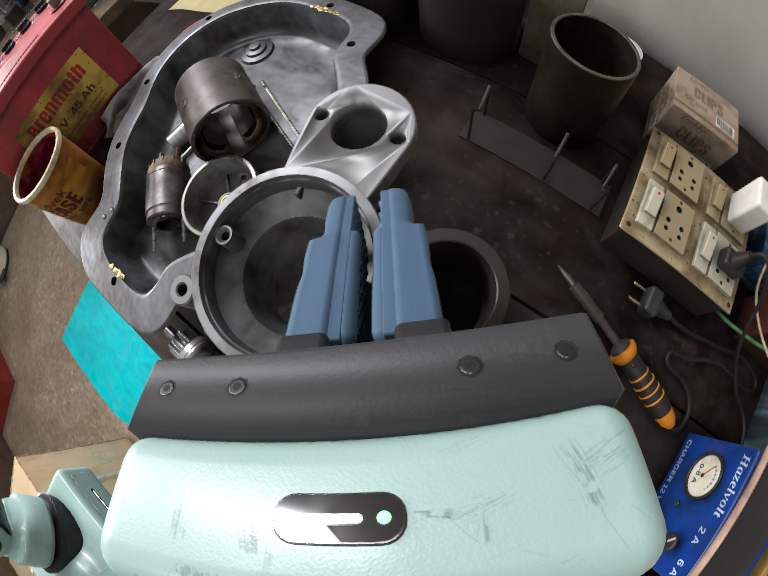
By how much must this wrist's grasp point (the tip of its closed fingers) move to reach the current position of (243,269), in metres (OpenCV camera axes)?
(-0.065, 0.018, 0.023)

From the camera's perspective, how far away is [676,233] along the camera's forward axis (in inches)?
9.81

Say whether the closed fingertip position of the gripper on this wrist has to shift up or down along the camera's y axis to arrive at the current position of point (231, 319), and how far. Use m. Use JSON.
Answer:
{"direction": "down", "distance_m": 0.041}

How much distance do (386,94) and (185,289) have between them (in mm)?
132

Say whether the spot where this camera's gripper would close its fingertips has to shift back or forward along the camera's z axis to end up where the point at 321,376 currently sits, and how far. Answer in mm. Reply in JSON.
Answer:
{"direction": "back", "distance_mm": 86}

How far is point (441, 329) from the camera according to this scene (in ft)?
0.263

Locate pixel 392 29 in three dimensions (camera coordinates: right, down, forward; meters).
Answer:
(0.011, -0.320, 0.385)

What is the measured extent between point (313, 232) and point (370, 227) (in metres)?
0.052

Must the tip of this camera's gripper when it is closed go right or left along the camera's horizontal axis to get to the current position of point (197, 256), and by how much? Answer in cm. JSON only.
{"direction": "left", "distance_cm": 8.1}

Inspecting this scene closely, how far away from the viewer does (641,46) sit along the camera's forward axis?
0.349m

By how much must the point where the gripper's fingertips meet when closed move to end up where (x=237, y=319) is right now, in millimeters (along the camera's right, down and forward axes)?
(-64, 42, 13)

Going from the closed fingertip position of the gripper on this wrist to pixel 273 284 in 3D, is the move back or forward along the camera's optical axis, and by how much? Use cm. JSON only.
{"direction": "forward", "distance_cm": 4.9}

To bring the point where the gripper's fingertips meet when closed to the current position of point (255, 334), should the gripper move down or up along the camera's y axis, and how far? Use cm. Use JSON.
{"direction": "down", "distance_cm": 4.8}

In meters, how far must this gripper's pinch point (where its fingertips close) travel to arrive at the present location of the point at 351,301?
0.063

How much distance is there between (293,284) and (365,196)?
9.0 centimetres

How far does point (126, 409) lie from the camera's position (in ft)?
4.126

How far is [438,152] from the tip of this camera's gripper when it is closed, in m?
0.233

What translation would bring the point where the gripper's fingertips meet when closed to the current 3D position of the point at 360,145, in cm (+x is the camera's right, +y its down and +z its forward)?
(-0.9, -5.1, 4.3)

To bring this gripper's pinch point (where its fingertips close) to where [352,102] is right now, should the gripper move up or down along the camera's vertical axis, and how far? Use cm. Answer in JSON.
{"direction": "up", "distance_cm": 6.0}

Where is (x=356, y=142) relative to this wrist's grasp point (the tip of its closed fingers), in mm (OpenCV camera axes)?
(-11, -51, 39)
